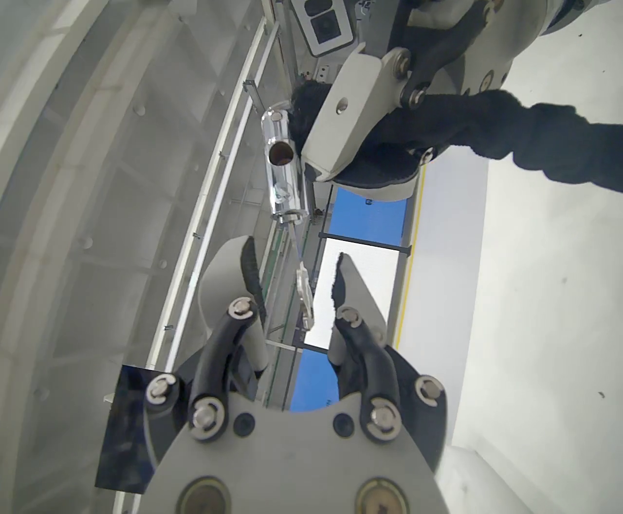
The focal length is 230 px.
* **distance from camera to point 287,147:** 0.11 metres
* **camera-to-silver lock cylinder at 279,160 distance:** 0.11 metres
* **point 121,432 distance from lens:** 2.43 metres
